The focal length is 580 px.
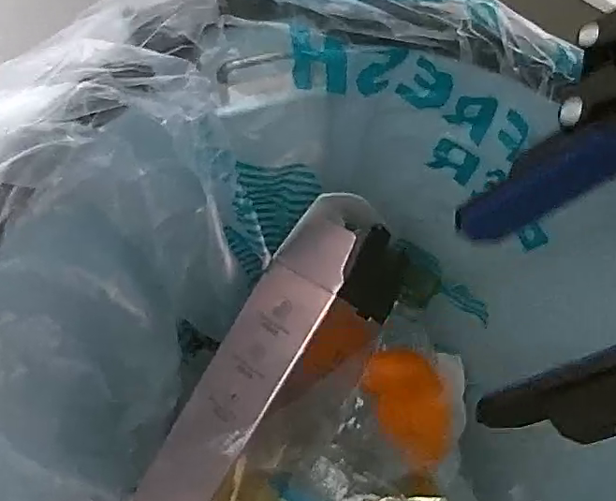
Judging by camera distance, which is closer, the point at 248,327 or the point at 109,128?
the point at 109,128

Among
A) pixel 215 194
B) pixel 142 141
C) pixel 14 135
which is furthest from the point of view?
pixel 215 194

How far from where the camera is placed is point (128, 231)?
15.5 centimetres

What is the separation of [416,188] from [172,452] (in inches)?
5.20

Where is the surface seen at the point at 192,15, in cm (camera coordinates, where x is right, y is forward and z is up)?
(-3.0, 14.6, 6.5)

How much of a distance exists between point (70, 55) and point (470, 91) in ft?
0.382

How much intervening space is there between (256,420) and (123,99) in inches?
4.64

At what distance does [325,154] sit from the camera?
19.2 centimetres

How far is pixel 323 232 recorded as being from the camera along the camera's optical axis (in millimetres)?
204

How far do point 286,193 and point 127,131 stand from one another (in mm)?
71

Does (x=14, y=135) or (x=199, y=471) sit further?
(x=199, y=471)

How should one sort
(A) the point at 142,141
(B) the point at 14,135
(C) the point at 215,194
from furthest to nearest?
1. (C) the point at 215,194
2. (A) the point at 142,141
3. (B) the point at 14,135

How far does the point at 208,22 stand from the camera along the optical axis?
5.86 inches

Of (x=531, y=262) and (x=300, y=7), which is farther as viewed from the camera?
(x=531, y=262)

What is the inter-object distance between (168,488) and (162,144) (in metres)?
0.121

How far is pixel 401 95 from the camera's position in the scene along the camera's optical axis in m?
0.179

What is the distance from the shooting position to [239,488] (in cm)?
20.1

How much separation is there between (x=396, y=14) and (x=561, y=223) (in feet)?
0.292

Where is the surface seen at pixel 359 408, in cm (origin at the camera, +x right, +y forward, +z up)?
(2.2, 23.7, -6.6)

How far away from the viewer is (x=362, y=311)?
0.719 ft

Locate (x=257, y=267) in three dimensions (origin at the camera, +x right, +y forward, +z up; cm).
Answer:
(-1.8, 20.4, -0.6)

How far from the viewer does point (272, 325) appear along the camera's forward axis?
202 mm

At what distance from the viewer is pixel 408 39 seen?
163 millimetres
